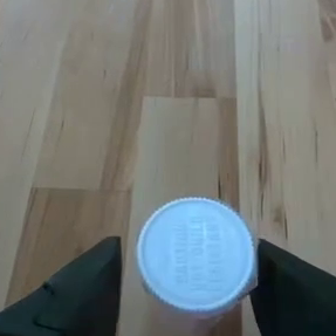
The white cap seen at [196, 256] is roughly 2.6 cm across.
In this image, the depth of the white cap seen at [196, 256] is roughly 8.3 cm.
